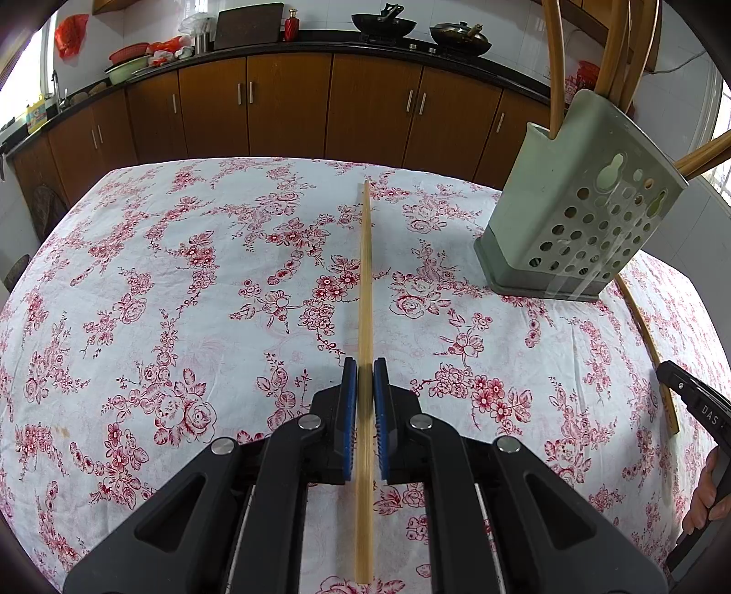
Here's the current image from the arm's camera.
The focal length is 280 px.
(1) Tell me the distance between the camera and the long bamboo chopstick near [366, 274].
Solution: ~16.5 cm
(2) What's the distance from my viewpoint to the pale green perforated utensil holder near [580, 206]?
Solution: ~11.8 cm
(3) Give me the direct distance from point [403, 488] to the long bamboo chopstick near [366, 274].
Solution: ~11.7 cm
